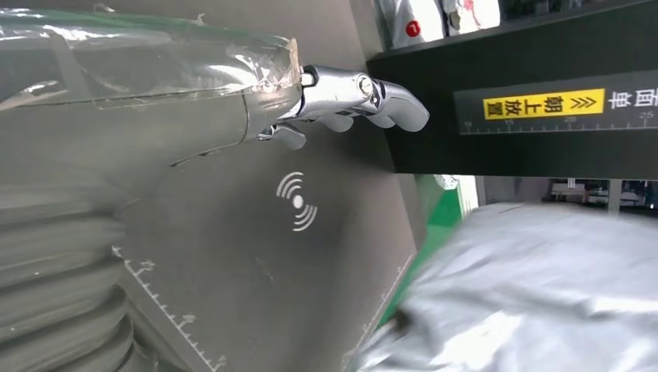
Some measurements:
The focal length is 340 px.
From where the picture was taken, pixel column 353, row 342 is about 36.0 cm away.
